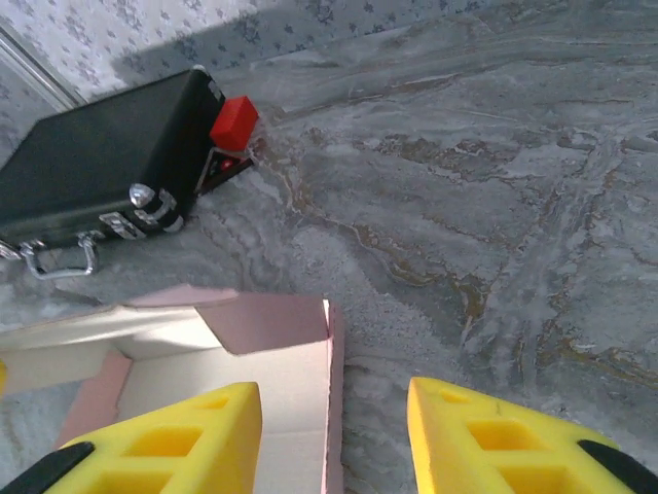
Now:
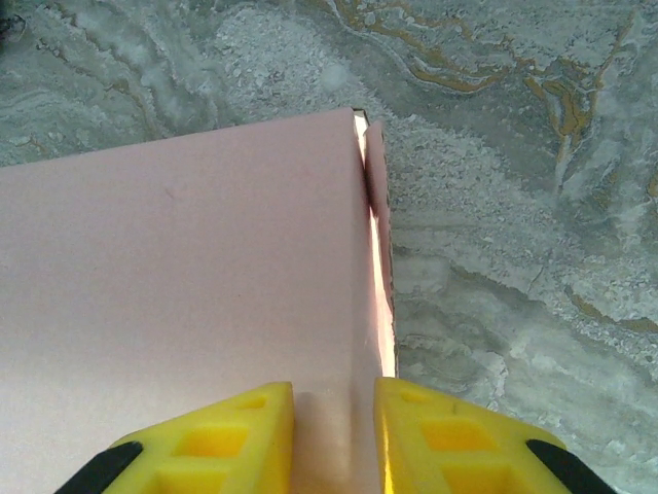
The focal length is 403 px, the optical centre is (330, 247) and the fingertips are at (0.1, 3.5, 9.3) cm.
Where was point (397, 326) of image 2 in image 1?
[352, 419]
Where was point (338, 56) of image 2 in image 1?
[354, 257]
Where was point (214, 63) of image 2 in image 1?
[287, 251]
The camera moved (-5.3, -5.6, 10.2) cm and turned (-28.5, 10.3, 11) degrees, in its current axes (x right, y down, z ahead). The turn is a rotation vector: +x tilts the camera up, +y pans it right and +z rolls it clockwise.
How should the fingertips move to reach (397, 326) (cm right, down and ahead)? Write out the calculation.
In image 1: (352, 419)
Lens distortion: small
Without the rotation = (352, 419) rotated by (28.5, -10.3, -11) degrees = (291, 210)
Parallax in y = 210 - 326 = -116 px
Pixels from centre = 210 - 247 = -37 px
Depth = (focal length × move down - pixels from centre × move ahead) / parallax = (403 × (-5.6) - (-37) × 10.2) / (-116) = (-2256.8 - (-377.4)) / (-116) = -1879.4 / (-116) = 16.2 cm
Right of the camera = (x - centre x) × depth / focal length = (397 - 330) × 16.2 / 403 = 2.7 cm
Down from the camera = (y - centre y) × depth / focal length = (326 - 247) × 16.2 / 403 = 3.2 cm
From the fingertips = (right, down, depth) - fingertips = (2.7, 3.2, 16.2) - (0.1, 3.5, 9.3) = (2.6, -0.3, 6.9) cm
Is that point where the fingertips would close? no
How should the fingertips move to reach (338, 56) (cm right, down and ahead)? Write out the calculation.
In image 1: (354, 257)
Lens distortion: small
Without the rotation = (354, 257) rotated by (28.5, -10.3, -11) degrees = (259, 43)
Parallax in x = 259 - 338 = -79 px
Pixels from centre = 259 - 330 = -71 px
Depth = (focal length × move right - pixels from centre × move ahead) / parallax = (403 × (-5.3) - (-71) × 10.2) / (-79) = (-2135.9 - (-724.2)) / (-79) = -1411.7 / (-79) = 17.9 cm
Right of the camera = (x - centre x) × depth / focal length = (338 - 330) × 17.9 / 403 = 0.4 cm
Down from the camera = (y - centre y) × depth / focal length = (56 - 247) × 17.9 / 403 = -8.5 cm
From the fingertips = (right, down, depth) - fingertips = (0.4, -8.5, 17.9) - (0.1, 3.5, 9.3) = (0.3, -12.0, 8.6) cm
Is that point where the fingertips would close? no
